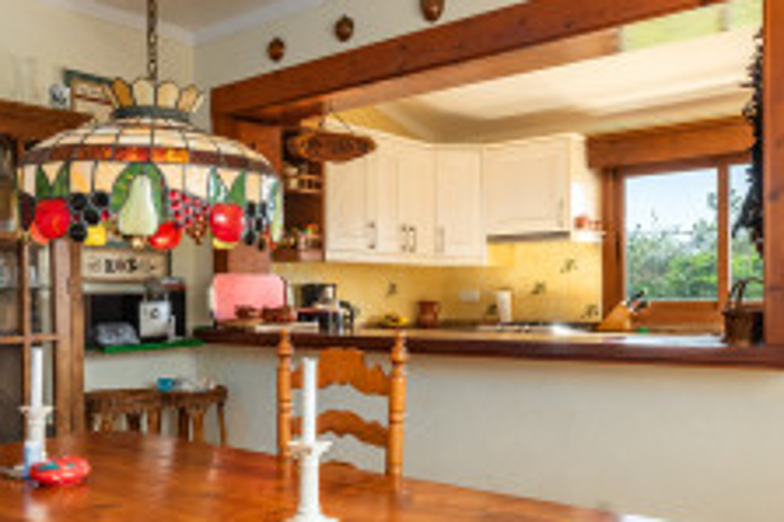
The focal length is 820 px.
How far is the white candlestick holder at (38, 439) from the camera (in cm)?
198.6
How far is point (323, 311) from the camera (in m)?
4.328
